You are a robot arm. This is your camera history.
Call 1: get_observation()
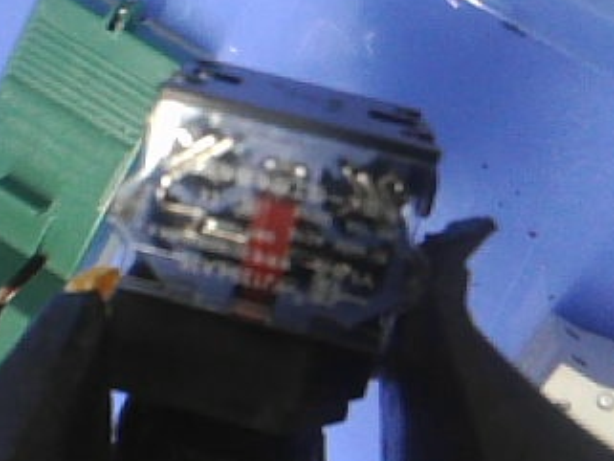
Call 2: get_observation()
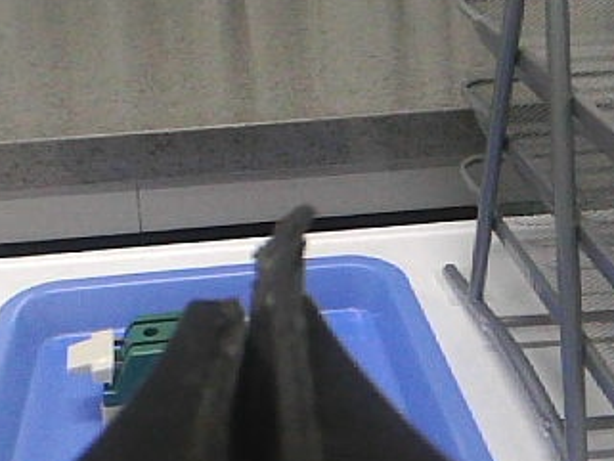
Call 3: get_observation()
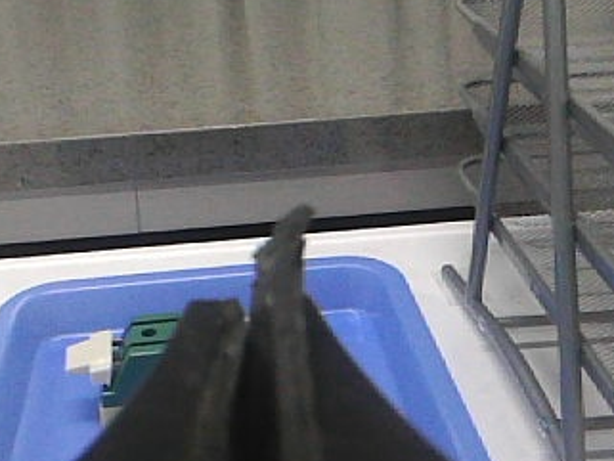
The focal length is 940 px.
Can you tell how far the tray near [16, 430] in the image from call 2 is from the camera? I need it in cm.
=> 52.4 cm
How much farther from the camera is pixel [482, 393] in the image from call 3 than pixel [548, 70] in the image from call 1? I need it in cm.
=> 31.6 cm
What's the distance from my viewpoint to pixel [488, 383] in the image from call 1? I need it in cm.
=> 9.7 cm
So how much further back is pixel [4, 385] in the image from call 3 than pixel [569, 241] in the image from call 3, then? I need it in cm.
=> 9.3 cm
